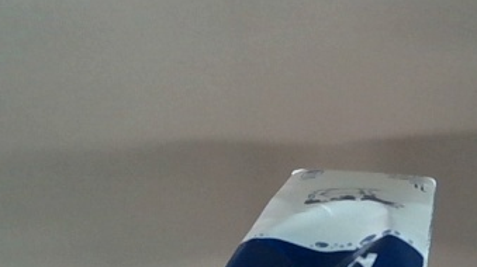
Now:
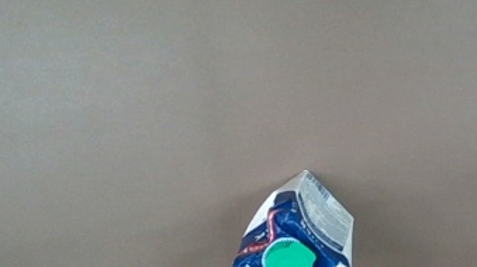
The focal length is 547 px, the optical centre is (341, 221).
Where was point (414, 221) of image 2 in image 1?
out of view
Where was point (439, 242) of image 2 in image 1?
out of view
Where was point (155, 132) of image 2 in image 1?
out of view
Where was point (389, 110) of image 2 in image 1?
out of view
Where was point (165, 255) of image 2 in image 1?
[150, 146]
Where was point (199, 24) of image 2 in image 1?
out of view
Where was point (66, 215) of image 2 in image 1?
out of view
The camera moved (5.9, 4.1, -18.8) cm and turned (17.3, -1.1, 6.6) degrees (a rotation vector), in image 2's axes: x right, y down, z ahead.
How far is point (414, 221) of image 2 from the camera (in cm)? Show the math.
Match in image 1: out of view, so can't triangulate
Depth by eye ~ 55.1 cm
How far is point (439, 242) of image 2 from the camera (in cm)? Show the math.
Match in image 1: out of view, so can't triangulate
Depth by eye ~ 55.6 cm
